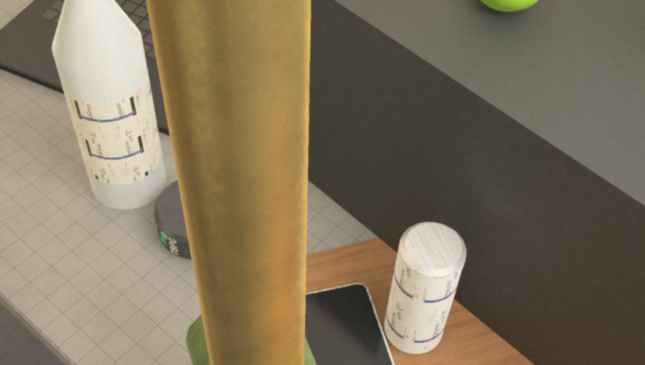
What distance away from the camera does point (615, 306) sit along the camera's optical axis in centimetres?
60.2

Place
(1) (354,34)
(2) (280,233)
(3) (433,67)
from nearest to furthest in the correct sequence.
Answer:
(2) (280,233), (3) (433,67), (1) (354,34)

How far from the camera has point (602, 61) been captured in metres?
0.62

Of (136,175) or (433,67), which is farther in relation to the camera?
(136,175)

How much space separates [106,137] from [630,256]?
45.6 centimetres

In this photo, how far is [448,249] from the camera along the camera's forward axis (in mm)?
638

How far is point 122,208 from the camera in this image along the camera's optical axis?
81.9 centimetres

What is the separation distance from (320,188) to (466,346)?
0.729 feet

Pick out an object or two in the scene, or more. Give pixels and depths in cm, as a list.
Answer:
- can [424,286]: 63.8 cm

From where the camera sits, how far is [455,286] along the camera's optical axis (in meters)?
0.66

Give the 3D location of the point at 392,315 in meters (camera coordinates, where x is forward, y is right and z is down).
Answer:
(0.699, 0.061, 0.115)

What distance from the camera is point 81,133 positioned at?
0.75m

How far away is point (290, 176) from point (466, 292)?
419mm

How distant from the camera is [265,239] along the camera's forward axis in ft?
1.27

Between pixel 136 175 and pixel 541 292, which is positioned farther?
pixel 136 175

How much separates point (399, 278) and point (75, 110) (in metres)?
0.32

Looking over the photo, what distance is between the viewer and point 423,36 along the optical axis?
0.63 meters

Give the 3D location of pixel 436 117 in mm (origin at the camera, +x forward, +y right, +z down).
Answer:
(637, 90, -51)
